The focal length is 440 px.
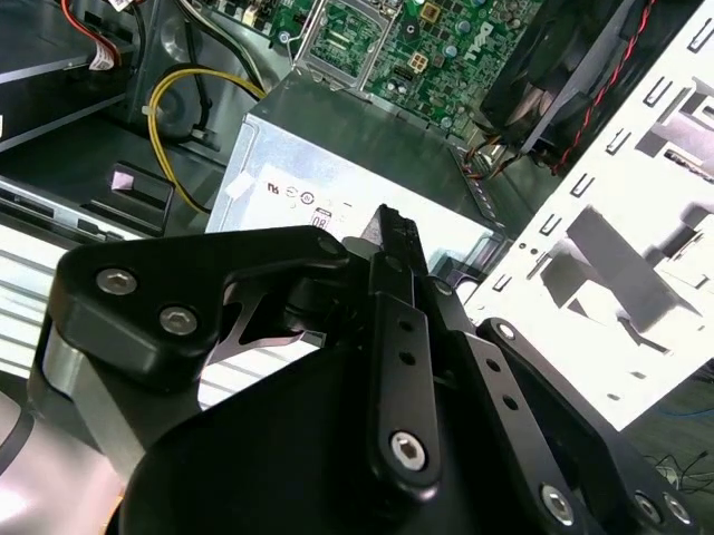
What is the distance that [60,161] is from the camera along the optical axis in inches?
10.01

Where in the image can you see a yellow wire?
(152, 119)

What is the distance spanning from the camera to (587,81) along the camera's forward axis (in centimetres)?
18.3

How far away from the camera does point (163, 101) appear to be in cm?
34.1

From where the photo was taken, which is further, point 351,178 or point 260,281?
point 351,178

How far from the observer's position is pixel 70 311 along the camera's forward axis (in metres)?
0.069

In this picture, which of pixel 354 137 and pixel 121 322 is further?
pixel 354 137

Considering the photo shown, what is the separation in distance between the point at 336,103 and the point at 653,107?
0.179 m

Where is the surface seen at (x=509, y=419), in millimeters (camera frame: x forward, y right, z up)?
(75, 26, -26)

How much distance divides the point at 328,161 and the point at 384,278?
11.3 cm

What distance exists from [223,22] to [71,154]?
5.37 inches

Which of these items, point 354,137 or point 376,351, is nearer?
point 376,351

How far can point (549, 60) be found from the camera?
0.213 m

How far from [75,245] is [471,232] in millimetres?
202

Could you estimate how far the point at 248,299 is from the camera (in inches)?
3.83

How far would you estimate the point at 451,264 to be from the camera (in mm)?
229

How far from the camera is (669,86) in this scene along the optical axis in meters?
0.170

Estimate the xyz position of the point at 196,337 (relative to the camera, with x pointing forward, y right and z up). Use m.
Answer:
(0.071, -0.026, -0.012)
